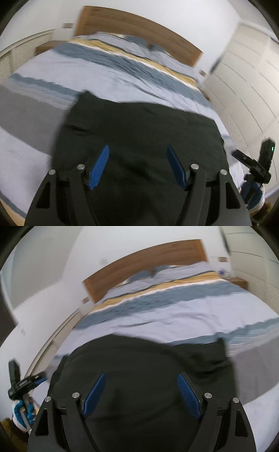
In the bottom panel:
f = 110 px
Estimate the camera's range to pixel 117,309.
I'd estimate 86.8 centimetres.
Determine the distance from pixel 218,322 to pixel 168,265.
I get 113.8 centimetres.
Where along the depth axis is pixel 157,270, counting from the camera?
It's roughly 106.6 centimetres from the lens.
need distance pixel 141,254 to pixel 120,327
Roughly 115.3 centimetres in a straight line.
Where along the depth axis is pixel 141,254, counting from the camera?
Looks like 103.0 centimetres.
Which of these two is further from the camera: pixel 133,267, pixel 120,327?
Pixel 133,267 is the farther one.
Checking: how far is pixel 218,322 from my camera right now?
Looks like 33.4 centimetres.
